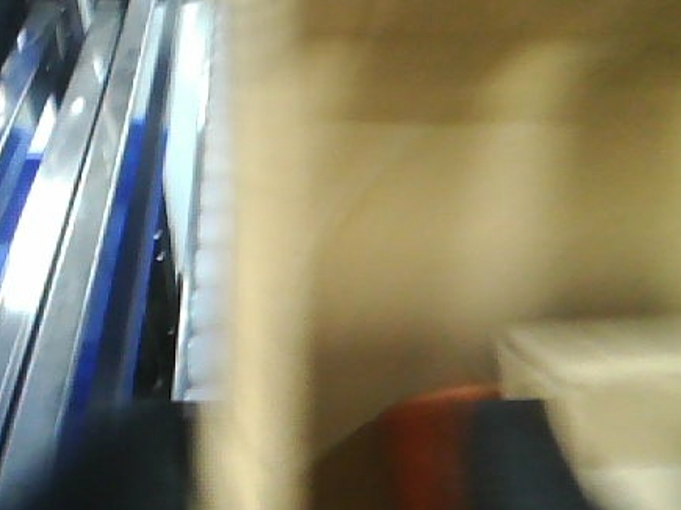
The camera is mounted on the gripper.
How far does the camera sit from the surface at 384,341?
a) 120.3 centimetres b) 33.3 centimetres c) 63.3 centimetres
b)
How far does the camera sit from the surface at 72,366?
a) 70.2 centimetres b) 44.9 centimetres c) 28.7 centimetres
b)
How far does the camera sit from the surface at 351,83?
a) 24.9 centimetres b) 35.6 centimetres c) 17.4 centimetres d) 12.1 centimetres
b)
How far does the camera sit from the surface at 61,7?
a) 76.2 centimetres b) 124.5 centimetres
a)
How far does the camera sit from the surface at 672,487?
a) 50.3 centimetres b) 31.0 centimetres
b)
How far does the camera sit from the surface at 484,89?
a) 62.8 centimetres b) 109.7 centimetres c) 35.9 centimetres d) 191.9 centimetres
c)
